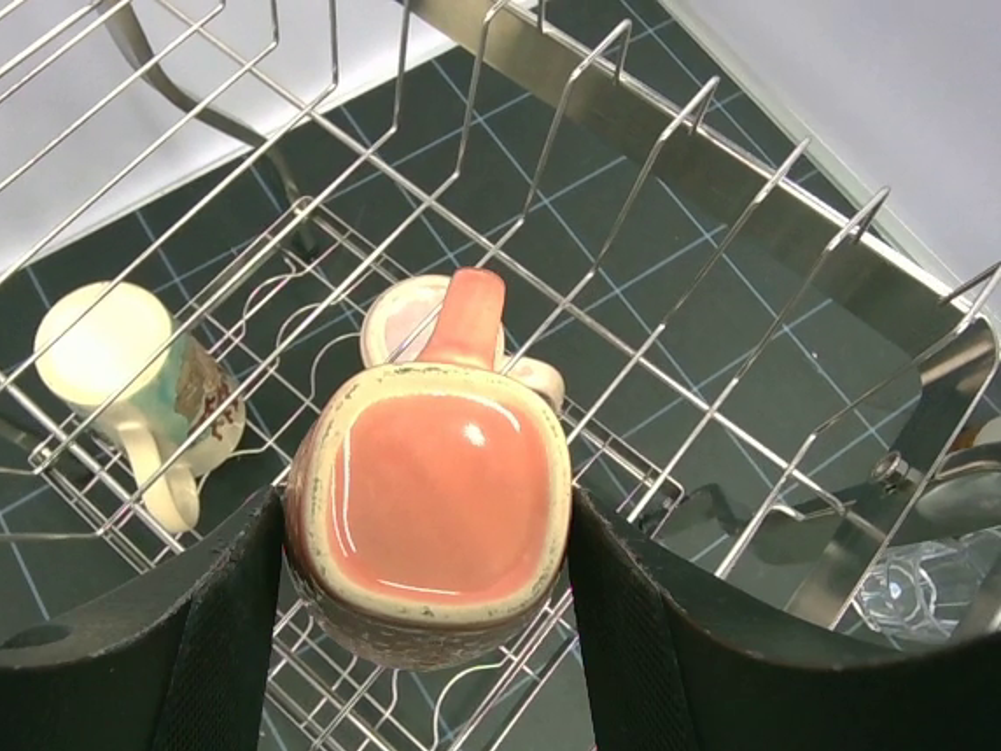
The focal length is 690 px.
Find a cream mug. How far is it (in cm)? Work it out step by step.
Location: (97, 357)
Opposite edges: (101, 434), (204, 350)
Span in the image = sqrt((204 - 101)^2 + (434 - 350)^2) = 133 px
Real span ≈ 7.7 cm
Depth = focal length * real span / span in the image = 690 * 7.7 / 133 = 39.9 cm
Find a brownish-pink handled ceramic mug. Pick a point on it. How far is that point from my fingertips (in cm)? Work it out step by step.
Where the fingertips would meet: at (426, 508), depth ≈ 14.9 cm
Brownish-pink handled ceramic mug: at (427, 491), depth ≈ 11.4 cm
Ahead = object depth - fingertip depth = 11.4 - 14.9 = -3.5 cm
Right of the fingertips ≈ 0.1 cm
Down from the fingertips ≈ -0.7 cm
Straight-line distance = sqrt(ahead^2 + right^2 + down^2) = sqrt((-3.5)^2 + 0.1^2 + (-0.7)^2) = 3.6 cm
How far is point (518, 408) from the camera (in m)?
0.121
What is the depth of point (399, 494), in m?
0.114
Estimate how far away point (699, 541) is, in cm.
53.7
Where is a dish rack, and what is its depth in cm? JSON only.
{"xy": [279, 310], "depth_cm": 56.5}
